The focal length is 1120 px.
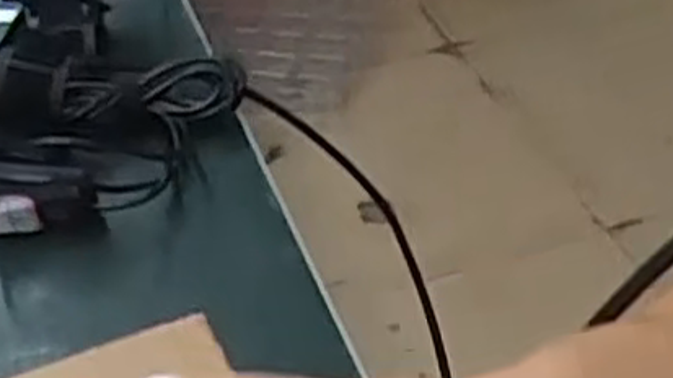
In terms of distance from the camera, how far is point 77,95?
567 mm

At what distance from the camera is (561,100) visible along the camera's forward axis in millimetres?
2046

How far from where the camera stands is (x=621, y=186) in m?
2.006

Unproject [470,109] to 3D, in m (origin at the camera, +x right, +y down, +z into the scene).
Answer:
(0.230, -0.138, 1.948)

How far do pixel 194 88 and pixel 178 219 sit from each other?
0.079 meters

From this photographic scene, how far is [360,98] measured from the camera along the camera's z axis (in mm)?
1876

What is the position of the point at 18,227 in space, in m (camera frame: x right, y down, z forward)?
(-0.149, 0.018, 0.518)

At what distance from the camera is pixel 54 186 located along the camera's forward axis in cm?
51.0

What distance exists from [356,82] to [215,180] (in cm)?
133.6

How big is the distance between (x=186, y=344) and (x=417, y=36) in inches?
60.97

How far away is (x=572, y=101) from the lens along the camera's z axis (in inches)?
81.01

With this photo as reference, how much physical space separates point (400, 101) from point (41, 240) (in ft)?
4.619

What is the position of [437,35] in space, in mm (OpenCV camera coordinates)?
(177, -273, 1976)

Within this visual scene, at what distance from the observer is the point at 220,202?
0.538 meters

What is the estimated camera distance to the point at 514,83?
2.011 metres

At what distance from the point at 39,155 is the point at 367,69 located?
1403 mm

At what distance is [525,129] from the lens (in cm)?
198.1

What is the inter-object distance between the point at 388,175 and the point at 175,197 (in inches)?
50.61
